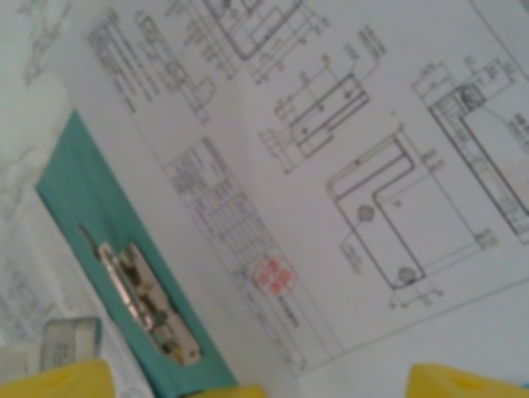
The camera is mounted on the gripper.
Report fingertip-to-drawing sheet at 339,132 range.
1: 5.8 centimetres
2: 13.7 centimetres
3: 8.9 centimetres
2: 13.7 centimetres
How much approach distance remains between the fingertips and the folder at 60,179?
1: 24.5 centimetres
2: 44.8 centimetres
1: 24.5 centimetres
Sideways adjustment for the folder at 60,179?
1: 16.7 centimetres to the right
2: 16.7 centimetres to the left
2: 16.7 centimetres to the left
